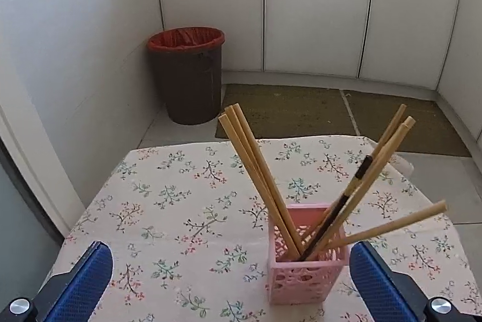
Operator: What's the brown bin's width? Answer in a sentence.
Robot: The real-world width of the brown bin is close to 9.2 inches.
Operator: Determine whether the pink lattice holder or the brown bin is closer to the camera. Answer in a sentence.
Robot: Comparing the pink lattice holder with the brown bin, the nearer to the camera is the pink lattice holder.
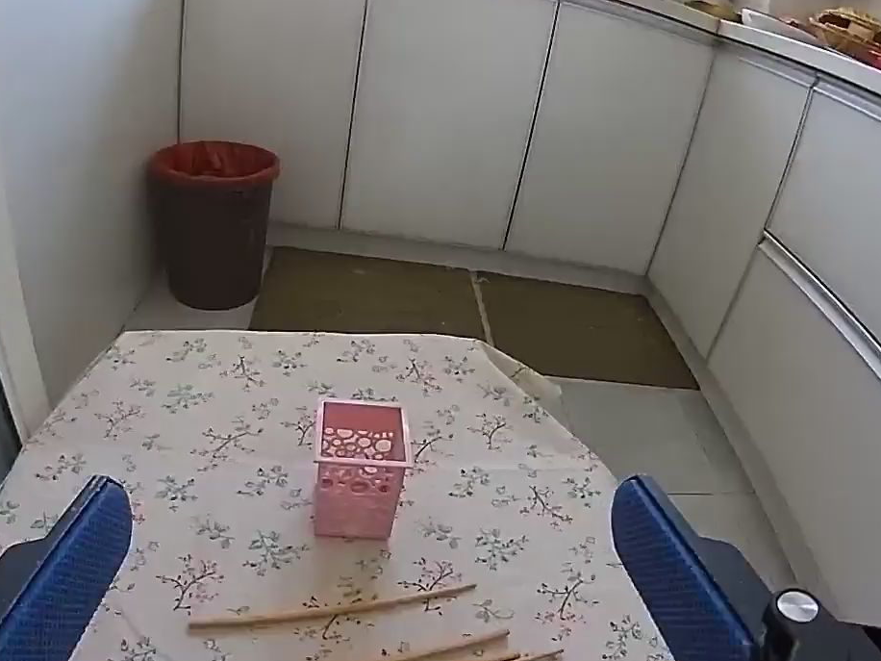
Operator: What's the pink perforated plastic holder's width? Answer in a sentence.
Robot: The real-world width of the pink perforated plastic holder is close to 2.8 inches.
